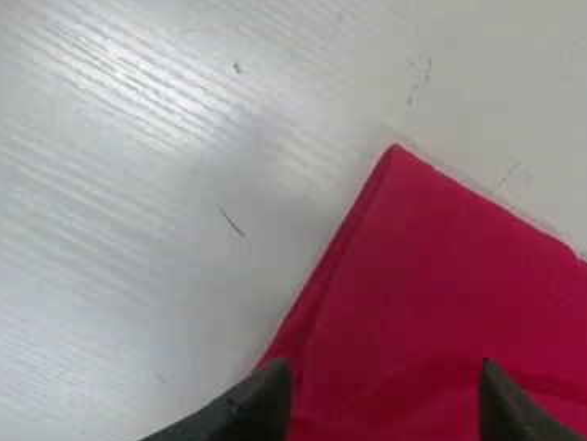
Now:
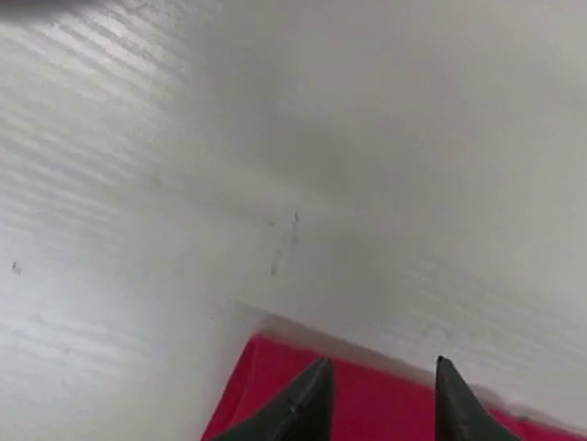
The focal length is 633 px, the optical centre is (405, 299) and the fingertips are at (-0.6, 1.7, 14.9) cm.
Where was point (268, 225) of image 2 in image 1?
[410, 64]
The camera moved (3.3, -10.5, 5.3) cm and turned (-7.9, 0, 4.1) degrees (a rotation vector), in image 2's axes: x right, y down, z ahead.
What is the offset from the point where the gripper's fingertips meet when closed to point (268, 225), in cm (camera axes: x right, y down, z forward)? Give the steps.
In image 1: (410, 64)
Lens distortion: small
Corrected for the turn = (410, 64) rotated by (7.9, 0, -4.1) degrees = (389, -41)
Shift in y = -41 - 225 = -266 px
Pixels from centre = -41 - 299 = -340 px
Depth = (focal length * move down - pixels from centre * move ahead) / shift = (633 * (-10.5) - (-340) * 5.3) / (-266) = (-6646.5 - (-1802)) / (-266) = -4844.5 / (-266) = 18.2 cm
Right of the camera = (x - centre x) * depth / focal length = (268 - 405) * 18.2 / 633 = -3.9 cm
Down from the camera = (y - centre y) * depth / focal length = (225 - 299) * 18.2 / 633 = -2.1 cm
Offset = (right, down, depth) - fingertips = (-3.9, -2.1, 18.2) - (-0.6, 1.7, 14.9) = (-3.3, -3.8, 3.3) cm
If I closed now, would that point be between the fingertips? no
